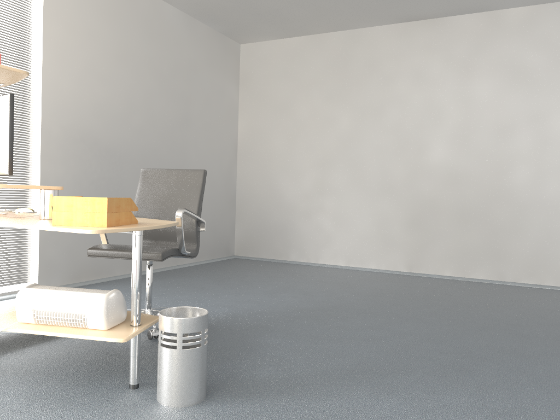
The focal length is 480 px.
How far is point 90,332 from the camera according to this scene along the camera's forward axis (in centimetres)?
202

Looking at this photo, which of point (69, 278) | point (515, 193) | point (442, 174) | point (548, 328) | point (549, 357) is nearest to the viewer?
point (549, 357)

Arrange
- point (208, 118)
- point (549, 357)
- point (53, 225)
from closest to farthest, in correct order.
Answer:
point (53, 225)
point (549, 357)
point (208, 118)

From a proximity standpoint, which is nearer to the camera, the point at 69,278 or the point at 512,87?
the point at 69,278

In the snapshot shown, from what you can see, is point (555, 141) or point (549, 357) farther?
point (555, 141)

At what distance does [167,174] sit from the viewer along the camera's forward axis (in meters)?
3.38

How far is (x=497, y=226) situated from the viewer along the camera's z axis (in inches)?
209

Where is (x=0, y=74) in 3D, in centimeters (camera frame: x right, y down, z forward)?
(-144, -70, 250)

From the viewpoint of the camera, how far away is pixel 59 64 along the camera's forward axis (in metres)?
4.19

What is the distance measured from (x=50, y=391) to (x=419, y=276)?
14.4 ft

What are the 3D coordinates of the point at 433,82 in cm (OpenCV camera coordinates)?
(178, -148, 561)

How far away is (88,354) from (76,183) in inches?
87.6

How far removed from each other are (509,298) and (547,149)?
5.67ft

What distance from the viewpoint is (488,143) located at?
536 cm

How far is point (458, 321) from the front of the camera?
3.55 meters

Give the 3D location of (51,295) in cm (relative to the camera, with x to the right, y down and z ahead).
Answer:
(-98, 37, 209)

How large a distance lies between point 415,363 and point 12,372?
6.62ft

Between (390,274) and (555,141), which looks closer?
(555,141)

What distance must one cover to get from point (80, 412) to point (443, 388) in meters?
1.59

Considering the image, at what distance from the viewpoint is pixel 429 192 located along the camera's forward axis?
222 inches

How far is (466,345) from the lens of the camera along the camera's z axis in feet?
9.74

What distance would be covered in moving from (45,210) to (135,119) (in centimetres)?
295

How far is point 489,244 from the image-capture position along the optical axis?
5362 millimetres
